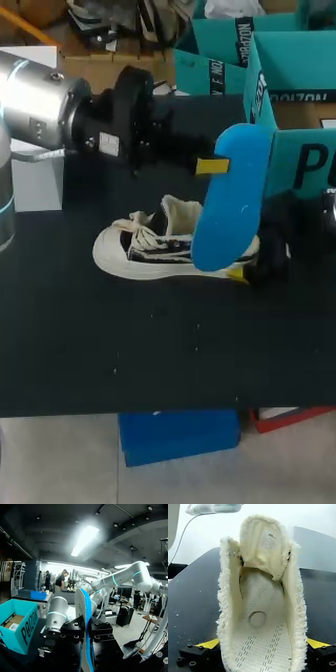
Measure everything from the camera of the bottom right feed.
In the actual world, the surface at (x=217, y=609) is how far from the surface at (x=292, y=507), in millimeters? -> 1682 mm.
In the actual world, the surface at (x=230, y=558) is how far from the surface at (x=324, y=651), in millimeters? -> 115 mm.
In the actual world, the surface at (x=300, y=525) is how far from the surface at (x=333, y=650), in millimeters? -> 1716 mm.
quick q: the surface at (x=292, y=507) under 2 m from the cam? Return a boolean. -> True
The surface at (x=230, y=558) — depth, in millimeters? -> 107 mm.
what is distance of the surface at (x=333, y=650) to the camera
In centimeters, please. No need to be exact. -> 6 cm.
